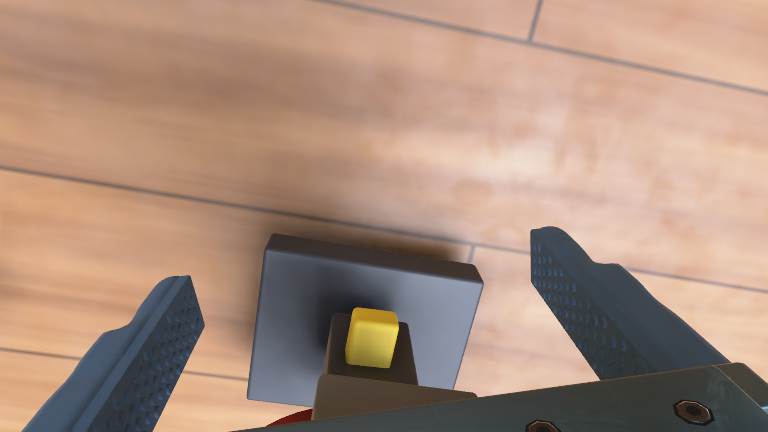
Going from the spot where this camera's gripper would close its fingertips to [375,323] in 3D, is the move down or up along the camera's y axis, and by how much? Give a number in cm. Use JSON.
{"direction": "down", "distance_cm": 2.1}

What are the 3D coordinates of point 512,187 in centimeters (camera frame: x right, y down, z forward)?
(7.0, -1.5, 26.6)

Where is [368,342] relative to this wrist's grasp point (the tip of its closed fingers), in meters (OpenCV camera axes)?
(0.000, 0.028, 0.026)

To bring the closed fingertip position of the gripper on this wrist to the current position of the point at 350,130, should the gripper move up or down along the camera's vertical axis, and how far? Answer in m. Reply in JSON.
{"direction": "up", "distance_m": 0.064}

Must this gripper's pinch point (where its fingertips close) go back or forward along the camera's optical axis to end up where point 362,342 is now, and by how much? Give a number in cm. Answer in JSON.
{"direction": "forward", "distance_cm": 2.6}

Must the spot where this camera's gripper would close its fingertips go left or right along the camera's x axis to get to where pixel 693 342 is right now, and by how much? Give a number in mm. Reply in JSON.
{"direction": "right", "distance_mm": 69}

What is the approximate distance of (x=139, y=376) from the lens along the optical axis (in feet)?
0.389

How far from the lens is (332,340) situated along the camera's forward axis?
205mm

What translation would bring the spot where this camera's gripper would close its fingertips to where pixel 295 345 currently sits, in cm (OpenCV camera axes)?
(-3.9, 4.6, 8.8)

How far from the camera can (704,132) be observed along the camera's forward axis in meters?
0.260

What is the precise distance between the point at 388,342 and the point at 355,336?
0.043 ft

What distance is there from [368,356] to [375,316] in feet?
0.052

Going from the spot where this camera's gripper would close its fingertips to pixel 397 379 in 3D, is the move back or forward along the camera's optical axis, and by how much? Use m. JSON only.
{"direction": "forward", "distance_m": 0.026}

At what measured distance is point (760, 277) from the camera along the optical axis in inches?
11.50

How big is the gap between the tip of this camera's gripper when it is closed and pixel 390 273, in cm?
7.8

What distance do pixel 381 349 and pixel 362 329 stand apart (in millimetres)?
12

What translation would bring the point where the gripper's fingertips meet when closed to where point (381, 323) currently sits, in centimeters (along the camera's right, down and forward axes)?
(0.5, 2.1, 2.5)

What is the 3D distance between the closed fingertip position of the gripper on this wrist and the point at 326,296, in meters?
0.085

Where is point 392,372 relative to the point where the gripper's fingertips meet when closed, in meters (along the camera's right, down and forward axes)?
(0.010, 0.041, 0.030)

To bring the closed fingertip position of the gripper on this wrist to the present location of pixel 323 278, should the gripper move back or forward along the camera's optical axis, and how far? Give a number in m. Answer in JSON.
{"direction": "forward", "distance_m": 0.076}
